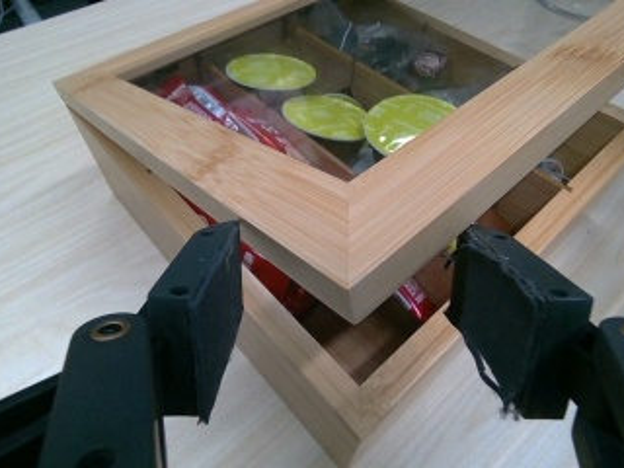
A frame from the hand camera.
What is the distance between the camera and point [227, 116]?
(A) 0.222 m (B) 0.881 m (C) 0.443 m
(A) 0.222 m
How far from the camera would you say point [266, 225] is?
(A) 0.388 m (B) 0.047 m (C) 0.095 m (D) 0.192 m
(C) 0.095 m
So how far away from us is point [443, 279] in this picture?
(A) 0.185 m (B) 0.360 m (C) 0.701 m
(A) 0.185 m
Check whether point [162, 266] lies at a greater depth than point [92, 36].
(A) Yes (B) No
(B) No
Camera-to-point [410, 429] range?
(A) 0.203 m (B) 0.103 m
(A) 0.203 m
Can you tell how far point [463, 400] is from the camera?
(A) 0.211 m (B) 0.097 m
(A) 0.211 m
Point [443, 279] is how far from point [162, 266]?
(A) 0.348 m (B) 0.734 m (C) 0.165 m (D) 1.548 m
(C) 0.165 m
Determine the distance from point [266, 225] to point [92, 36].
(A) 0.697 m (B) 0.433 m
(B) 0.433 m
